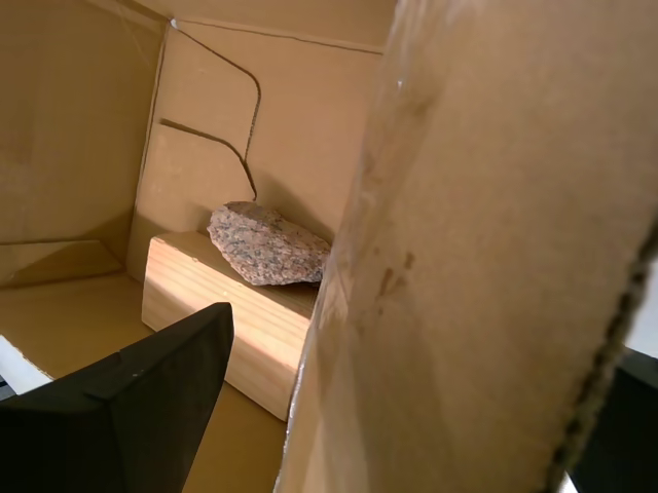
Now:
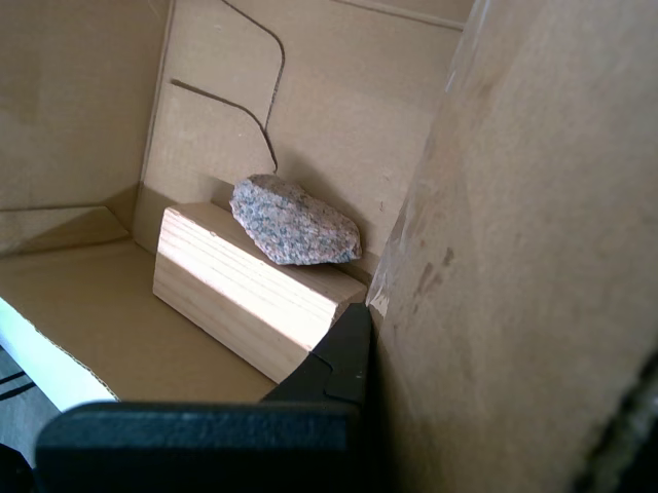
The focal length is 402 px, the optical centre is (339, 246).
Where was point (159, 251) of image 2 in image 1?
[146, 279]
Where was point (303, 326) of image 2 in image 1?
[281, 344]
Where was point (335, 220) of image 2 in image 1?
[308, 241]
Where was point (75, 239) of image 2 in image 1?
[69, 272]
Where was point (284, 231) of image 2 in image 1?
[258, 253]
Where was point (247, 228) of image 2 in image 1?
[223, 251]
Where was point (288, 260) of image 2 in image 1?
[263, 280]
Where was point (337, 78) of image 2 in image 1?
[308, 110]
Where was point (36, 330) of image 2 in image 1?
[24, 358]
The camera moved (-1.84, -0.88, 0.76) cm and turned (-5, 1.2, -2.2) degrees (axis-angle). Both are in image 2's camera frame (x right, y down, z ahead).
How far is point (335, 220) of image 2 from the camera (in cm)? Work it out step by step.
In image 1: (308, 241)
Lens distortion: small
With the camera's turn undone = (308, 241) rotated by (5, -1.2, 2.2) degrees = (300, 204)
Disparity in x = 300 - 335 = -35 px
Pixels from centre = 300 - 339 = -39 px
Depth = (focal length * move right - pixels from centre * move ahead) / disparity = (402 * (-1.84) - (-39) * 0.76) / (-35) = (-739.68 - (-29.64)) / (-35) = -710.04 / (-35) = 20.3 cm
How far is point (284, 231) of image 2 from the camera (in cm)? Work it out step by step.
In image 1: (258, 253)
Lens distortion: small
With the camera's turn undone = (258, 253) rotated by (5, -1.2, 2.2) degrees = (249, 215)
Disparity in x = 249 - 284 = -35 px
Pixels from centre = 249 - 339 = -90 px
Depth = (focal length * move right - pixels from centre * move ahead) / disparity = (402 * (-1.84) - (-90) * 0.76) / (-35) = (-739.68 - (-68.4)) / (-35) = -671.28 / (-35) = 19.2 cm
